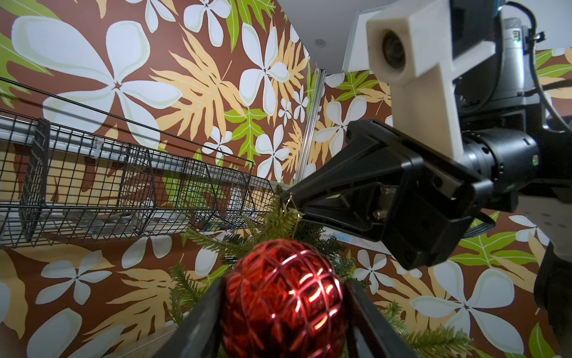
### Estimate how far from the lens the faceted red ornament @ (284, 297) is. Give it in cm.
Roughly 6.8 centimetres

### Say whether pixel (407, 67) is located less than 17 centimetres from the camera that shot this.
Yes

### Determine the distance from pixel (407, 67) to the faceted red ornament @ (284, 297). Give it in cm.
Roughly 10.8 centimetres

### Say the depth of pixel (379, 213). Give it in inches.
Roughly 5.4 inches

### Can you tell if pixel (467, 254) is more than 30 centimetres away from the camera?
Yes

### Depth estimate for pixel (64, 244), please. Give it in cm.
Roughly 34.4 centimetres

